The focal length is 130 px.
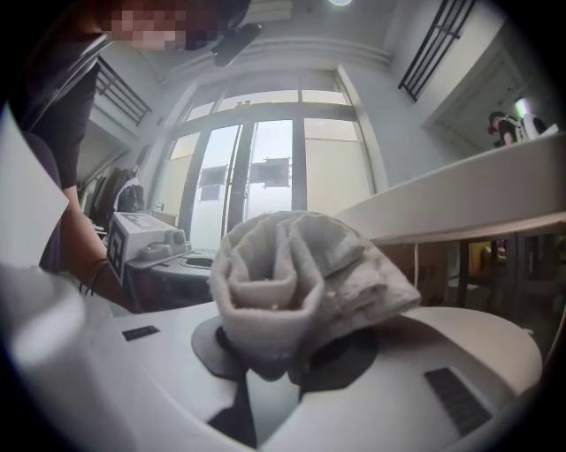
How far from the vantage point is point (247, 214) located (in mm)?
1623

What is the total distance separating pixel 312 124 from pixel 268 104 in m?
0.877

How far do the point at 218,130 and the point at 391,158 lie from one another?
8.742ft

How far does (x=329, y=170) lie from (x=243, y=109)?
6.100 feet

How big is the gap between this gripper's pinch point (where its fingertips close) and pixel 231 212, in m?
1.670

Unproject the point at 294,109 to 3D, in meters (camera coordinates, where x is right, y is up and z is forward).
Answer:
(0.158, 1.985, 1.815)

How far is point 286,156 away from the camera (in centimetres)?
171.0

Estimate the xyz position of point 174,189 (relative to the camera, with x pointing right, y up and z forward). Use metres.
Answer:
(-1.803, 0.610, 1.768)

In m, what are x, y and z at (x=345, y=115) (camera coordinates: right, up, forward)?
(1.025, 1.918, 1.783)

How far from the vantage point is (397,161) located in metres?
1.281

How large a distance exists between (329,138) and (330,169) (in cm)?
57.7

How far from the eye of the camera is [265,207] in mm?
1625

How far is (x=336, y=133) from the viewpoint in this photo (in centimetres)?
176.2

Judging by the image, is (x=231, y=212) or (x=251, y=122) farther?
(x=251, y=122)

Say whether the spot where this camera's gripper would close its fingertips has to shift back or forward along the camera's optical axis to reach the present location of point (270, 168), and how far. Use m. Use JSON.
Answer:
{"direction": "forward", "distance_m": 1.591}

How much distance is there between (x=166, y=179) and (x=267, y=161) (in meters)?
1.850

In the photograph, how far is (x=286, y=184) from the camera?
1.650 meters

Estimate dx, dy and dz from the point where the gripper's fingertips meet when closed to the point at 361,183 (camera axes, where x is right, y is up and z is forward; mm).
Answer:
(1024, 640, 1504)

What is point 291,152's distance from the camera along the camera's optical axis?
5.632ft

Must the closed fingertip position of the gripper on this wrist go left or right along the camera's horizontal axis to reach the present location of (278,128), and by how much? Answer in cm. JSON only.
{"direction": "left", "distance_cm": 10.8}

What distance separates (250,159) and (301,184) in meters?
0.810

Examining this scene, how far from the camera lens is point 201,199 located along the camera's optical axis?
5.563 ft

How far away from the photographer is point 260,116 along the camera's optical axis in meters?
1.824

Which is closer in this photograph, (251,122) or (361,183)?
(361,183)
